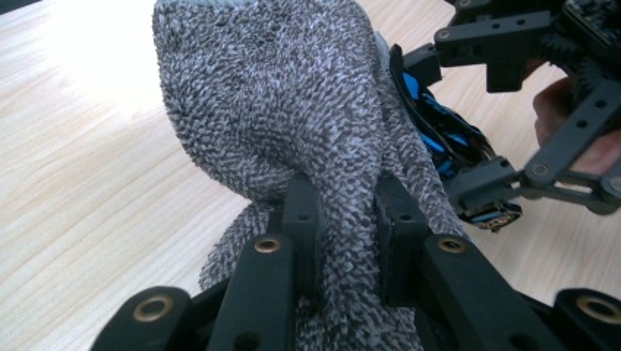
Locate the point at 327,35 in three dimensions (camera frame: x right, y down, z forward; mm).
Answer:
(6, -47, 107)

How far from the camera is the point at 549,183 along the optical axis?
0.394ft

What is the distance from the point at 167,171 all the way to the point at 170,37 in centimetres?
14.8

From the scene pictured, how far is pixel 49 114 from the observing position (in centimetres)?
25.3

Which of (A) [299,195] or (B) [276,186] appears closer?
(A) [299,195]

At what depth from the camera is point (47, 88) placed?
0.27m

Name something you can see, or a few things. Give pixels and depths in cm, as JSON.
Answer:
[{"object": "cloth", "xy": [293, 103], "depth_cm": 9.7}]

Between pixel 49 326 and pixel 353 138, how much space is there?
0.709 ft

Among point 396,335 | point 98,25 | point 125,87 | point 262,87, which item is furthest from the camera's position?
point 98,25

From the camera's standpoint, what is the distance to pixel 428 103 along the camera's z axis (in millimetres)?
158

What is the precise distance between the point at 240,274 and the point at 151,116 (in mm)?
247

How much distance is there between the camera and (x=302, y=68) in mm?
100

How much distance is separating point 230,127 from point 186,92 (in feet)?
0.07

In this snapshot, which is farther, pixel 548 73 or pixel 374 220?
pixel 548 73

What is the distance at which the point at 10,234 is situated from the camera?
8.14 inches

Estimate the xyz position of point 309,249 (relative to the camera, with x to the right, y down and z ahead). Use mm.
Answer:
(0, 18, 77)

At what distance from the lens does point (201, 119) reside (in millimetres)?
108

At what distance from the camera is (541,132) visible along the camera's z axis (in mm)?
182
